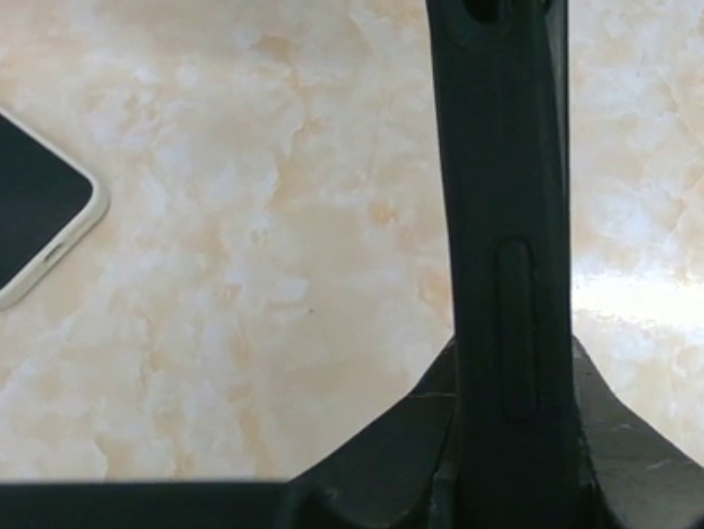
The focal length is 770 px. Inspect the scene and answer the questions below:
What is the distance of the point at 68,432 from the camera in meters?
0.354

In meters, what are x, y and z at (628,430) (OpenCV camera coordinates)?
(0.034, 0.021, 0.091)

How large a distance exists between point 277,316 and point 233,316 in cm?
2.0

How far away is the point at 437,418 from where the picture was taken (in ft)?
0.327

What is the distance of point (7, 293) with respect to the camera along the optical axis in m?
0.371

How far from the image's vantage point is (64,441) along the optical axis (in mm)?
353

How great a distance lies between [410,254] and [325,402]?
7.7 cm

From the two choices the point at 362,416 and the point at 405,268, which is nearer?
the point at 362,416

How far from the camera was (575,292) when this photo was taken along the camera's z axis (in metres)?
0.344

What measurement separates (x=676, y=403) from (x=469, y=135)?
28.6 centimetres

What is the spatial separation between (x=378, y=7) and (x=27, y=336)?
0.234 meters

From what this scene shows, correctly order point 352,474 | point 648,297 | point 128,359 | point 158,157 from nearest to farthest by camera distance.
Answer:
point 352,474, point 648,297, point 128,359, point 158,157

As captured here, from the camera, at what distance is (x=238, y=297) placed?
1.201 feet

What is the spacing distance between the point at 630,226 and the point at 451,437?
288 mm

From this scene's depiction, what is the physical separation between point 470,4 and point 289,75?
0.343 m

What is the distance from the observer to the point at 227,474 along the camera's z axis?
0.337m

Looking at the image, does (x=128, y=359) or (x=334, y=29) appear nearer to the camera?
(x=128, y=359)

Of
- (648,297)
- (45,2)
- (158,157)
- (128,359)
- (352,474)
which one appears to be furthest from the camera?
(45,2)

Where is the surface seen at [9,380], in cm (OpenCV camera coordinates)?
(-14.4, 5.0, 36.7)

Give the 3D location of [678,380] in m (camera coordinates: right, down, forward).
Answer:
(0.145, 0.052, 0.322)

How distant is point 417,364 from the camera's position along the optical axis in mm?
343

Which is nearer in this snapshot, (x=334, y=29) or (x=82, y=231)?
(x=82, y=231)

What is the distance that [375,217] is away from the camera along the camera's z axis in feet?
1.219
